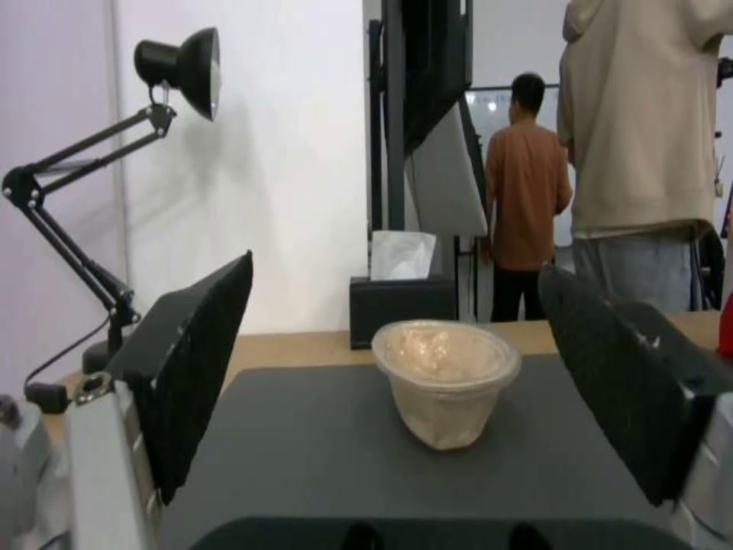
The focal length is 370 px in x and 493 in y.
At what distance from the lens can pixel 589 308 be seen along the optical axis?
99mm

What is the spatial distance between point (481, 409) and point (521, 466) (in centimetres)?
6.9

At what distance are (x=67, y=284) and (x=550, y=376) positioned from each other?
926mm

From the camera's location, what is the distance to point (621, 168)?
1.118 metres

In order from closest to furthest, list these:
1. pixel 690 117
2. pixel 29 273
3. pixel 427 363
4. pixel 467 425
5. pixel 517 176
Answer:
pixel 467 425
pixel 427 363
pixel 29 273
pixel 690 117
pixel 517 176

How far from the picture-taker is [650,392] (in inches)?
3.15

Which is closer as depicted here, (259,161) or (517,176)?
(259,161)

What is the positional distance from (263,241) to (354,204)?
0.215 meters

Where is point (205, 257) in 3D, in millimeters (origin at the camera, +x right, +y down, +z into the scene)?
(-362, -29, 840)

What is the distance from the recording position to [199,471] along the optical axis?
0.373 meters

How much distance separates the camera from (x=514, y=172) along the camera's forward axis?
2.226 meters

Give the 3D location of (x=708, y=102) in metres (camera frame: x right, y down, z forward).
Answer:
(0.966, -0.361, 1.033)

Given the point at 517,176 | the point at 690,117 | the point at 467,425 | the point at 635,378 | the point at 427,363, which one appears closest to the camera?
the point at 635,378

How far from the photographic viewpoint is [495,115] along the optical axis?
9.432ft

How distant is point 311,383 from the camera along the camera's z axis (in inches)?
22.45

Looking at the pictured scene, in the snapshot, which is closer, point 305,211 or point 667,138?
point 305,211

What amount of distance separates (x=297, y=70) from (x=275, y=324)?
42.9 cm

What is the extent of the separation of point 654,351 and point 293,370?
57.8cm

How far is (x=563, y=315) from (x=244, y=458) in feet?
1.194

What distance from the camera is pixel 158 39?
797mm

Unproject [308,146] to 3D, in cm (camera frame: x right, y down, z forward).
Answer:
(-12.5, -21.6, 83.3)

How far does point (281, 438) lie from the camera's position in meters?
0.424

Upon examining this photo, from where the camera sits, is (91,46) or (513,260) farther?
(513,260)
